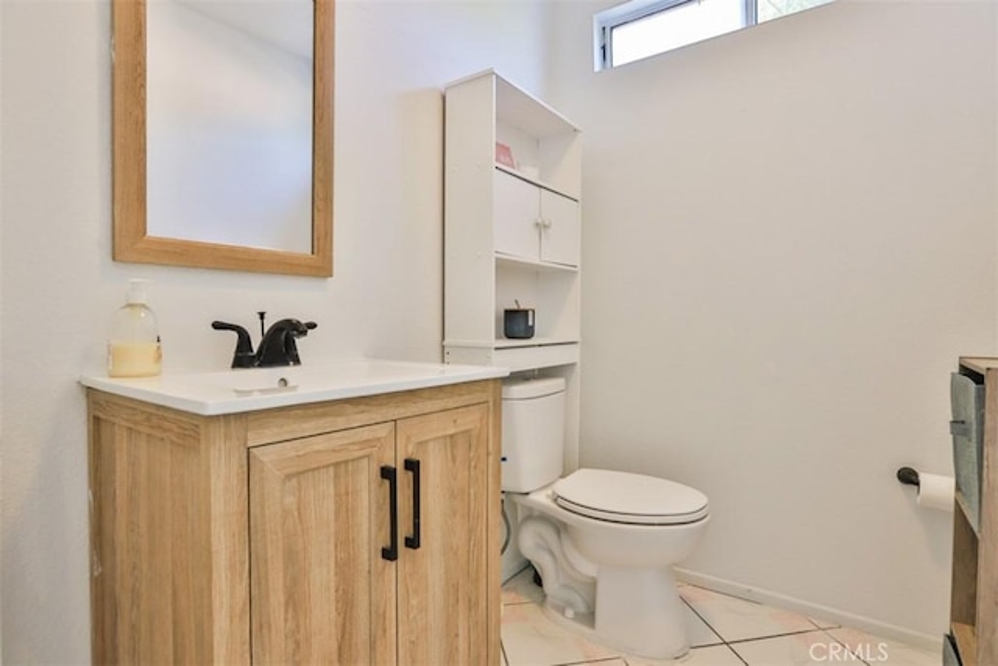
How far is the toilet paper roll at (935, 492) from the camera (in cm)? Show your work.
Edges: (935, 474), (935, 509)
Real size ≈ 9.9 cm
Size in the image = 509 − 474 = 35 px
Focal length ≈ 510 px
Distance from the camera = focal length × real size / size in the image = 510 × 9.9 / 35 = 144.3 cm
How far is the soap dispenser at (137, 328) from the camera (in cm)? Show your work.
Edges: (134, 279), (134, 377)
Real size ≈ 18.1 cm
Size in the image = 377 − 279 = 98 px
Distance from the camera = focal length × real size / size in the image = 510 × 18.1 / 98 = 94.2 cm
